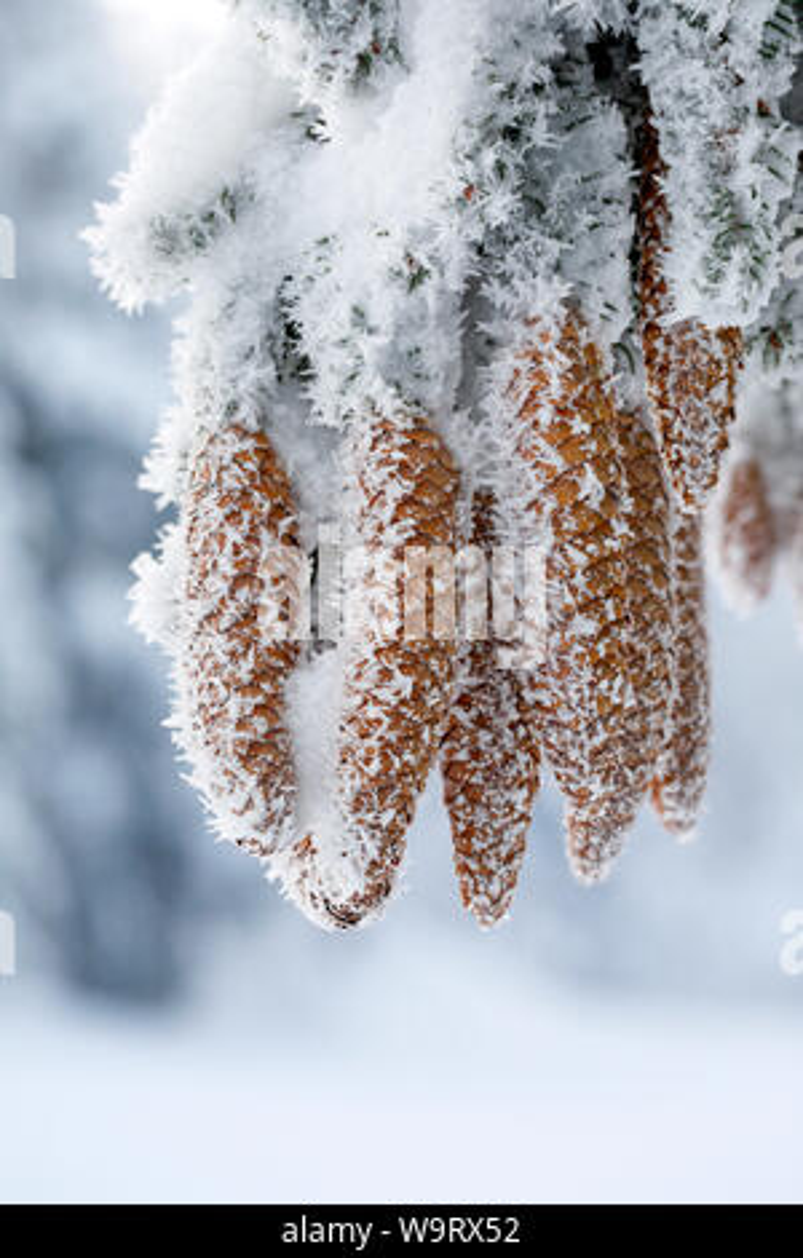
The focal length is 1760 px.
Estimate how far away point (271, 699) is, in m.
0.385
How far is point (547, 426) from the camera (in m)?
0.394
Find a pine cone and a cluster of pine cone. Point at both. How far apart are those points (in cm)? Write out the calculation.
Pine cone: at (587, 595), depth ≈ 39.5 cm
Cluster of pine cone: at (469, 689), depth ≈ 42.6 cm
Gap across the image ≈ 3.4 cm
Depth gap = 42.6 − 39.5 = 3.1 cm
Straight-line distance = √(gap across the image² + depth gap²) = √(3.4² + 3.1²) = 4.6 cm
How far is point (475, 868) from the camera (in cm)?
42.8
